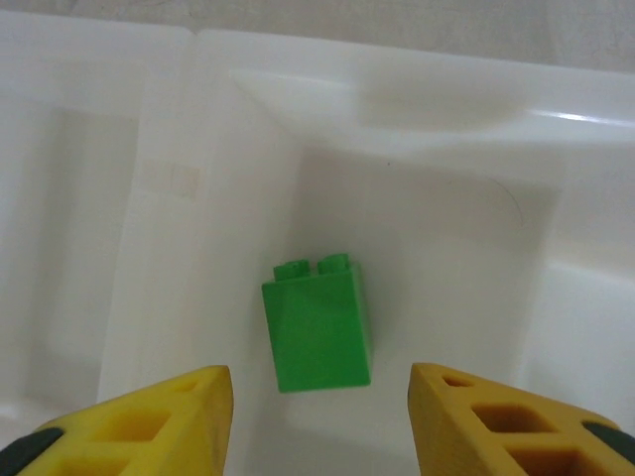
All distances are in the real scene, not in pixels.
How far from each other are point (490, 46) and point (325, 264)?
4.14 inches

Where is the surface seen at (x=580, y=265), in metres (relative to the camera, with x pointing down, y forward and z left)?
(0.008, 0.121, -0.084)

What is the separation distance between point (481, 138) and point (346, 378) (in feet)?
0.28

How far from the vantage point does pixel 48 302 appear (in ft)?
0.62

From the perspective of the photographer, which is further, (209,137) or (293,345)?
(293,345)

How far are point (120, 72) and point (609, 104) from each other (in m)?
0.11

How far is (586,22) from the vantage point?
0.14 m

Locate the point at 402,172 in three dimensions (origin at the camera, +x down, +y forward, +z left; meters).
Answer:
(-0.026, 0.152, -0.035)

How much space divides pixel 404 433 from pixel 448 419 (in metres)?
0.10

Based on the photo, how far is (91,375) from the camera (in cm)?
18.6

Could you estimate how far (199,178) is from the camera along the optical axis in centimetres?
8.8

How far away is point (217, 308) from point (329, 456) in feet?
0.32

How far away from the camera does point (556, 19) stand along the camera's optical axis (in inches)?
5.63

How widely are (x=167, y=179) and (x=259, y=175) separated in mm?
32

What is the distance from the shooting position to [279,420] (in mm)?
165

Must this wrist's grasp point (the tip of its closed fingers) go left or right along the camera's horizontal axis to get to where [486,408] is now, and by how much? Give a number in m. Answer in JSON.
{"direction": "right", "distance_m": 0.030}

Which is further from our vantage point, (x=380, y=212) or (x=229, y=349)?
(x=380, y=212)

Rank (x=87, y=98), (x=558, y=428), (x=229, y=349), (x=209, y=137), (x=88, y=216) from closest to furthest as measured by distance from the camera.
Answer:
1. (x=558, y=428)
2. (x=209, y=137)
3. (x=229, y=349)
4. (x=87, y=98)
5. (x=88, y=216)

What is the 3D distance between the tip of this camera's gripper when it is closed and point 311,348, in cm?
3.7

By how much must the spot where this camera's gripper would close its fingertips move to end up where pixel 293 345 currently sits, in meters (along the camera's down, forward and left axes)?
(0.001, 0.039, 0.008)

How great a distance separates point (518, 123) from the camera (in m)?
0.08

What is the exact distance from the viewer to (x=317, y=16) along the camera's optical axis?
6.34 inches

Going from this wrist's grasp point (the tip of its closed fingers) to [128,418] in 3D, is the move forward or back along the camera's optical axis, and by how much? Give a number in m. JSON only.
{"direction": "back", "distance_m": 0.022}

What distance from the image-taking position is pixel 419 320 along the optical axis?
0.15 meters

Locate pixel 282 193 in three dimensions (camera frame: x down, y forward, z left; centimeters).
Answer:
(-1.6, 14.1, 1.1)

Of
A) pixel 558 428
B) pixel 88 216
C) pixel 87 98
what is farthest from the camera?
pixel 88 216

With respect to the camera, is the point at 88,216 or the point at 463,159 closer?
the point at 463,159
